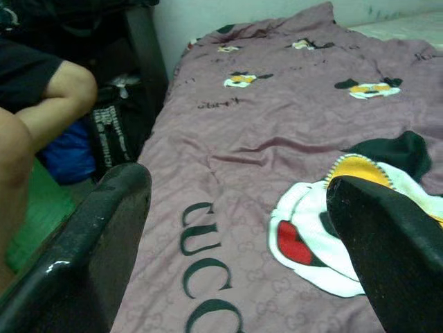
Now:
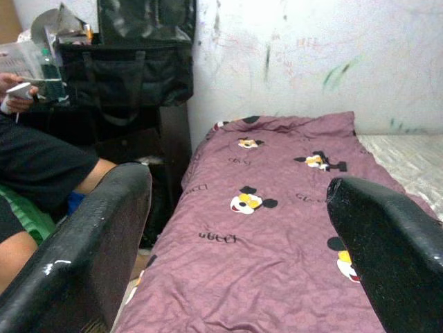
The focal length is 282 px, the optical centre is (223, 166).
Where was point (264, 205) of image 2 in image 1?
[259, 78]
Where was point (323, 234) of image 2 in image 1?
[328, 83]
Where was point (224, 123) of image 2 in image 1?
[198, 39]
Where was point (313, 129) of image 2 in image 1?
[292, 27]
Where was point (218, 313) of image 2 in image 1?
[238, 144]
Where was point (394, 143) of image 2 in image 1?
[376, 27]
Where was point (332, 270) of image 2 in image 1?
[347, 99]
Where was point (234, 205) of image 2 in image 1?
[228, 84]
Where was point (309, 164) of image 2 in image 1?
[297, 47]
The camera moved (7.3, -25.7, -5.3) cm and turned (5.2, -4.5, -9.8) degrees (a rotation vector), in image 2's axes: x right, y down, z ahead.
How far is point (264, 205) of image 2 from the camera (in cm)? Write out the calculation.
Match in image 1: (259, 78)
Lens distortion: small
With the camera's turn undone = (259, 78) rotated by (-5.2, 4.5, 9.8) degrees = (293, 113)
Shift in y = 113 - 205 = -92 px
Pixels from centre = 113 - 166 = -53 px
Depth = (focal length * move down - pixels from centre * move ahead) / shift = (282 * (-25.7) - (-53) * (-5.3)) / (-92) = (-7247.4 - 280.9) / (-92) = -7528.3 / (-92) = 81.8 cm
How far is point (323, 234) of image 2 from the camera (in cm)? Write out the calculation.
Match in image 1: (328, 83)
Lens distortion: small
With the camera's turn undone = (328, 83) rotated by (-5.2, 4.5, 9.8) degrees = (362, 129)
Shift in y = 129 - 234 = -105 px
Pixels from centre = 129 - 166 = -37 px
Depth = (focal length * move down - pixels from centre * move ahead) / shift = (282 * (-25.7) - (-37) * (-5.3)) / (-105) = (-7247.4 - 196.1) / (-105) = -7443.5 / (-105) = 70.9 cm
